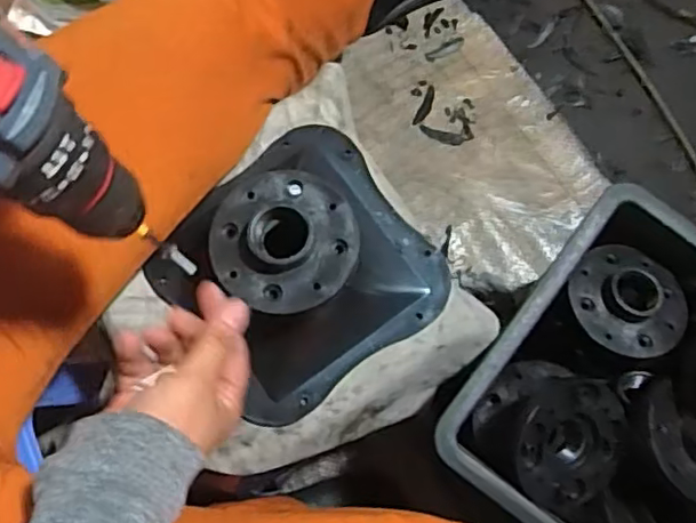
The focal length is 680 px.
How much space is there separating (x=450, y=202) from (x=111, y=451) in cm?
53.7

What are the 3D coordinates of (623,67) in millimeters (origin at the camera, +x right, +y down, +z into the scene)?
(338, -238, 838)

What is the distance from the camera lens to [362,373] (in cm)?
49.1

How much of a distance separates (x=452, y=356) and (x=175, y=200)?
0.772ft

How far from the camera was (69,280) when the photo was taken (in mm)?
434

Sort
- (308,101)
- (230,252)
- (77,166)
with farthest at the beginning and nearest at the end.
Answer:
1. (308,101)
2. (230,252)
3. (77,166)

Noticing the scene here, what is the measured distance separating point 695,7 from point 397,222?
1.951ft

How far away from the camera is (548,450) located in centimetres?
51.7

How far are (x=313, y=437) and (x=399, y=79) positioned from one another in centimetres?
49.7

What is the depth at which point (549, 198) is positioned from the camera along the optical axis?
0.791 m

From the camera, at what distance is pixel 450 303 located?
0.507 metres

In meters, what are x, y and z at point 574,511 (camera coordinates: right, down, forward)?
(0.175, 0.193, 0.524)

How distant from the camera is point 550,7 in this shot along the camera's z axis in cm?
86.3

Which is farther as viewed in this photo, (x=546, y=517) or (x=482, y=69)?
(x=482, y=69)

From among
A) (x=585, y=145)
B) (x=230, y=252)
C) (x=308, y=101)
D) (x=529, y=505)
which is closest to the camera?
(x=230, y=252)

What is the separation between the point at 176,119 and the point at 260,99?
0.267 ft

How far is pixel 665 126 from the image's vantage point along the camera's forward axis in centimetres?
81.9

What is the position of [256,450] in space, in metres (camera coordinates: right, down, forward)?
(-0.064, 0.133, 0.480)

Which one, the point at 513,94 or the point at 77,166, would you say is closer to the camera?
the point at 77,166

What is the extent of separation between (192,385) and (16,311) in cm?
13.3

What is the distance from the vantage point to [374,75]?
83.8 cm

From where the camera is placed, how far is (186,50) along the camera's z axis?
1.494ft

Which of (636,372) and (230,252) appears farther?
(636,372)
